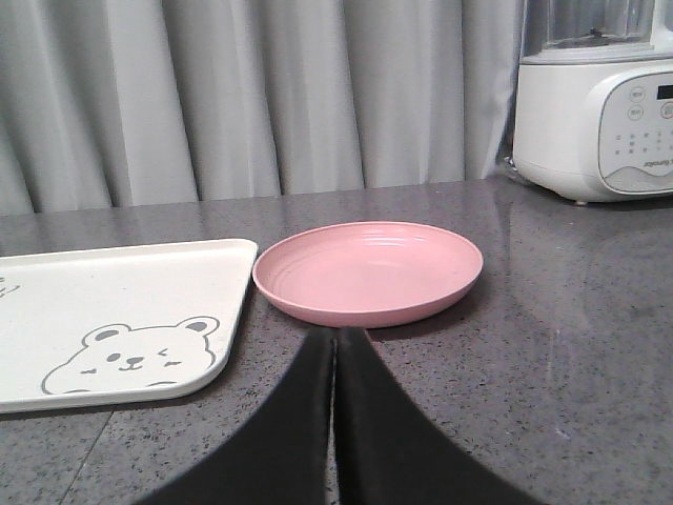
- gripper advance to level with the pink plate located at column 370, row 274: 13.2in
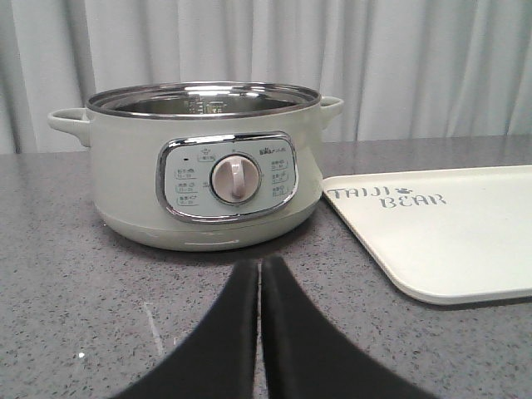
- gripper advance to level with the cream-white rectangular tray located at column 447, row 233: 10.3in
